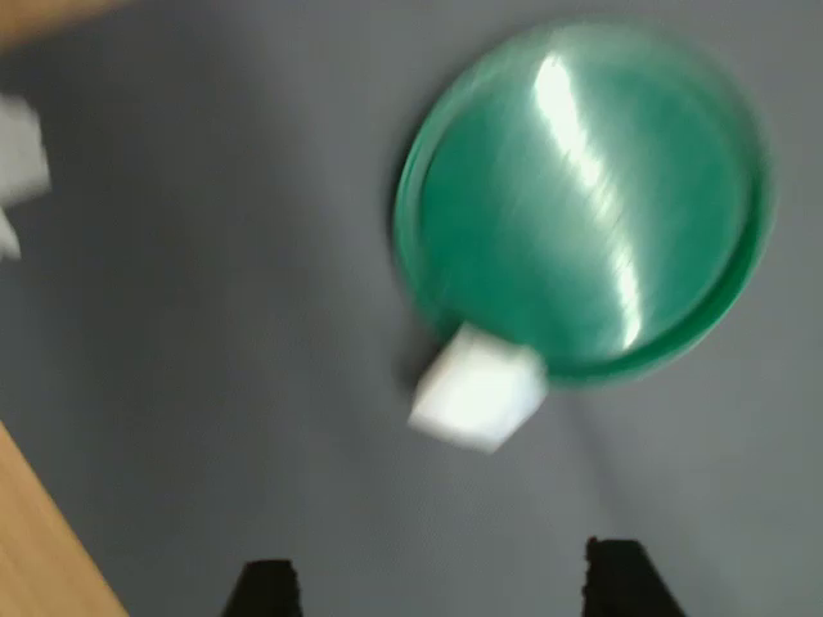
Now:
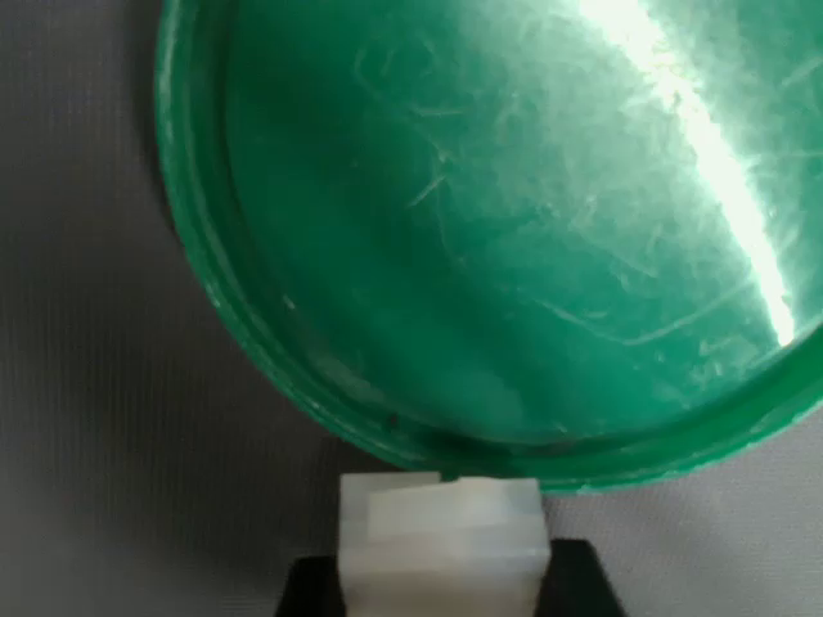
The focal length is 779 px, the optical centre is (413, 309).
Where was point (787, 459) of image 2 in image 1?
[637, 398]
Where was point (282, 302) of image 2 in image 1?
[428, 234]
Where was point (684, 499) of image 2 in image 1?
[581, 406]
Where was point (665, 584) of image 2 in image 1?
[556, 454]
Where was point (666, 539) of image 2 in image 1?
[565, 427]
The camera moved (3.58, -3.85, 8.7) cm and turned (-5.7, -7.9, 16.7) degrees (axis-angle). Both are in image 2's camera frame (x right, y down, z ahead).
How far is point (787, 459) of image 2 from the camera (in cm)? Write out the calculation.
Same point in image 1: (637, 398)
Lens distortion: small
With the camera's turn undone = (637, 398) rotated by (5.7, 7.9, -16.7) degrees = (763, 236)
Shift in y = 236 - 459 = -223 px
Pixels from centre = 236 - 309 = -73 px
Depth = (focal length * move down - pixels from centre * move ahead) / shift = (779 * (-3.85) - (-73) * 8.7) / (-223) = (-2999.15 - (-635.1)) / (-223) = -2364.05 / (-223) = 10.6 cm
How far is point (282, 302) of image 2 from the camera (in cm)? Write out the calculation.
Same point in image 1: (428, 234)
Lens distortion: small
With the camera's turn undone = (428, 234) rotated by (5.7, 7.9, -16.7) degrees = (502, 138)
Shift in x = 502 - 282 = 220 px
Pixels from centre = 502 - 413 = 89 px
Depth = (focal length * move right - pixels from centre * move ahead) / shift = (779 * 3.58 - 89 * 8.7) / 220 = (2788.82 - 774.3) / 220 = 2014.52 / 220 = 9.2 cm
